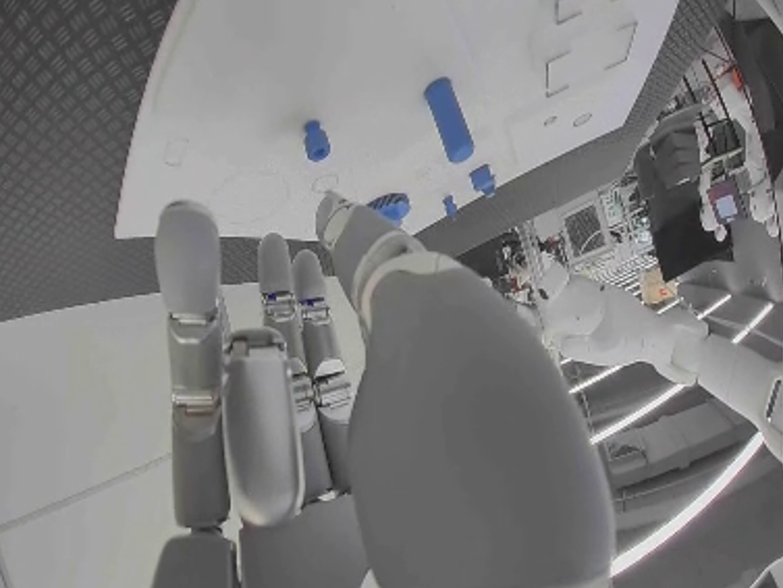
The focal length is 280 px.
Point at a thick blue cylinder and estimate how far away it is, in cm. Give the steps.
Pixel: (445, 109)
Opposite edges: (435, 82), (464, 160)
Size in pixels = √((464 − 435)² + (160 − 82)²) = 83 px
Physical size ≈ 4.3 cm
Distance = focal length × physical size ÷ size in pixels = 280 × 4.3 ÷ 83 = 14.5 cm
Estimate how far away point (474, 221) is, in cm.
52.3
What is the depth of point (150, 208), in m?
0.146
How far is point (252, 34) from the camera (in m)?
0.082
